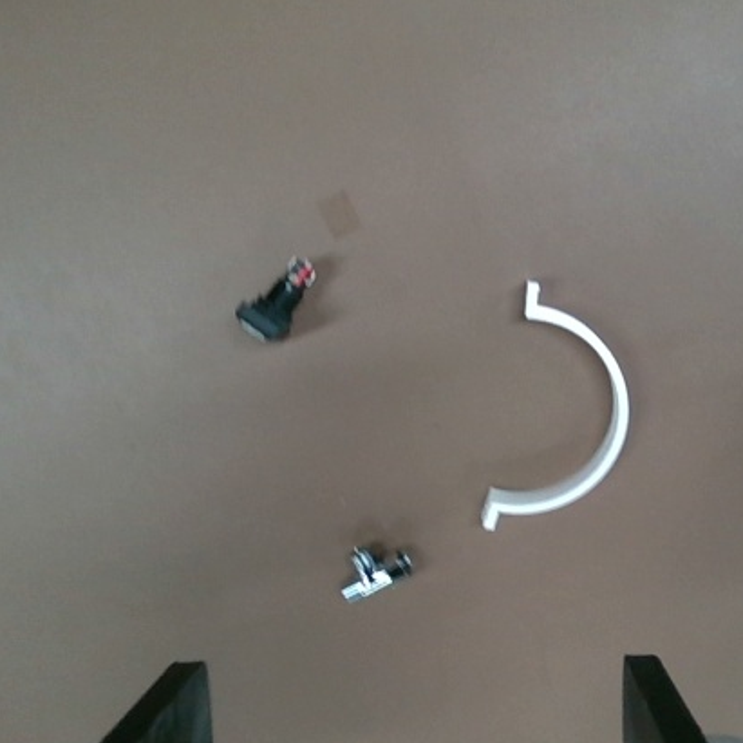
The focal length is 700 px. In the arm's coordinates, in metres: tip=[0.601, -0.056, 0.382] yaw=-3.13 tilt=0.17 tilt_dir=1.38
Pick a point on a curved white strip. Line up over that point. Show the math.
Curved white strip: at (508, 501)
Going straight down, the gripper lands at: (468, 361)
Error right in the image ≈ 0.030 m
Error up in the image ≈ -0.110 m
Image right, in the arm's axes = (cos(yaw), sin(yaw)) = (cos(-3.13), sin(-3.13)) = (-1.000, -0.012)
Image up, in the arm's axes = (-sin(yaw), cos(yaw)) = (0.012, -1.000)
Move = error right × image right + error up × image up = 0.030 × (-1.000, -0.012) + (-0.110) × (0.012, -1.000) = (-0.031, 0.110) m
Target = tip + move = (0.601, -0.056) + (-0.031, 0.110) = (0.570, 0.054) m
Length of the move = √((-0.031)² + 0.110²) = 0.114 m
Lined up before the move (within 0.02 m)? 0.114 ≥ 0.02, so no
